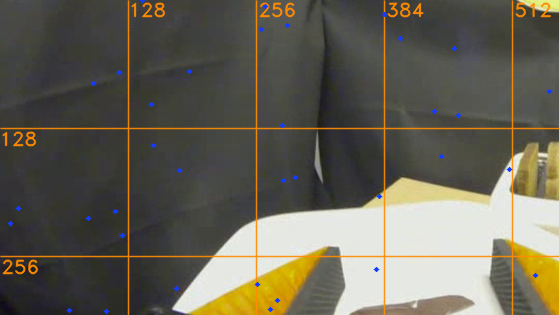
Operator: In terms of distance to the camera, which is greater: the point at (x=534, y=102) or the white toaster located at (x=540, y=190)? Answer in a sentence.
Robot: As for the point at (x=534, y=102) and the white toaster located at (x=540, y=190), the farther away is the point at (x=534, y=102).
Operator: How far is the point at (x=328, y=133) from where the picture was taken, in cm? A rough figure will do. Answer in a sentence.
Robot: The depth at the point at (x=328, y=133) is 98 centimetres.
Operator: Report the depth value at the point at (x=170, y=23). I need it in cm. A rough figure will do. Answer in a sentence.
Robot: In this image, the depth of the point at (x=170, y=23) is roughly 68 centimetres.
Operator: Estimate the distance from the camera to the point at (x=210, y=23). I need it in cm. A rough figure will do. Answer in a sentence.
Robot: The photo places the point at (x=210, y=23) at a depth of 73 centimetres.
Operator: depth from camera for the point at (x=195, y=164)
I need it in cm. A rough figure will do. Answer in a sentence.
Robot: The distance from the camera to the point at (x=195, y=164) is 81 centimetres.
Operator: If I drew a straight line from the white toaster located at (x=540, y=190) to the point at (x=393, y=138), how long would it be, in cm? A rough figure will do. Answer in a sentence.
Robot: The segment joining the white toaster located at (x=540, y=190) and the point at (x=393, y=138) has a length of 48 centimetres.
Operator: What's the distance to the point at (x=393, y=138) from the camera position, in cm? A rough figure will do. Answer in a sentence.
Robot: The distance from the camera to the point at (x=393, y=138) is 82 centimetres.
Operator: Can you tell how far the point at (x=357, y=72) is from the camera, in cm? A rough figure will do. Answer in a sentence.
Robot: In this image, the depth of the point at (x=357, y=72) is roughly 84 centimetres.
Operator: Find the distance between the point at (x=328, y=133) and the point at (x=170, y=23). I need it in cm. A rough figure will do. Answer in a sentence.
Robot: The Euclidean distance from the point at (x=328, y=133) to the point at (x=170, y=23) measures 57 centimetres.
